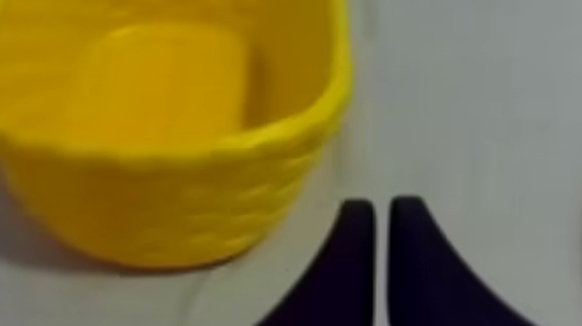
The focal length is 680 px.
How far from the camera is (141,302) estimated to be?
1.199 ft

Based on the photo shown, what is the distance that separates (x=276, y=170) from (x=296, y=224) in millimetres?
110

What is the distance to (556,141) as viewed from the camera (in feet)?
1.542

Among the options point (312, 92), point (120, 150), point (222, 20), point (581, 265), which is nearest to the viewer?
point (120, 150)

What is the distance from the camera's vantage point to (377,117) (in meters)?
0.477

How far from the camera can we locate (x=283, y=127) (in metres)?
0.284

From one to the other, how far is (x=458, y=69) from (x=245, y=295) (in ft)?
0.830

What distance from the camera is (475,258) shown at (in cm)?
40.3

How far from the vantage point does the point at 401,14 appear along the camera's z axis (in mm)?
553

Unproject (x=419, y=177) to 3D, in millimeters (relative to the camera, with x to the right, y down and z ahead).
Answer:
(84, 10, 444)

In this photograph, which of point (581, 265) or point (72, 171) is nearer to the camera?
point (72, 171)

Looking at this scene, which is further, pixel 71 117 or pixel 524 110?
pixel 524 110

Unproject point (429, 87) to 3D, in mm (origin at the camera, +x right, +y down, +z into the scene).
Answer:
(103, -56, 499)

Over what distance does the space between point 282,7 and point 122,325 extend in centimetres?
22.9

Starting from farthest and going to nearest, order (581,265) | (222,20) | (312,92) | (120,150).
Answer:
(222,20)
(581,265)
(312,92)
(120,150)

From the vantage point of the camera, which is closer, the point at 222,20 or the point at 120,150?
the point at 120,150

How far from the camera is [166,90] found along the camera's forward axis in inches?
17.90

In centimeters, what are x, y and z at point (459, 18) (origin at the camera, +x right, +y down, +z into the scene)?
(14.2, -12.2, 55.5)

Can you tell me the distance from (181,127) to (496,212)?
0.211 m

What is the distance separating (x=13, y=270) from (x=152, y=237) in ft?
0.339

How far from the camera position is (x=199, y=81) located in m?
0.462

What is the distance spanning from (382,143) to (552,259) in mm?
139

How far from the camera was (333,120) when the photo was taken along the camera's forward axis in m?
0.302
